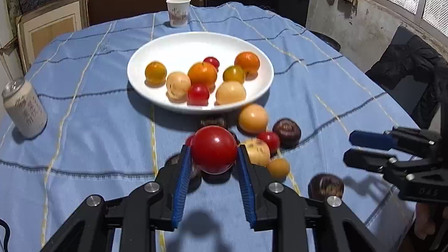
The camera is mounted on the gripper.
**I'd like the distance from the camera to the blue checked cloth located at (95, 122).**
approx. 25.6 centimetres

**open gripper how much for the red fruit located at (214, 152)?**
approx. 2.8 centimetres

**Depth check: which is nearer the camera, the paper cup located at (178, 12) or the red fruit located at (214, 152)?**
the red fruit

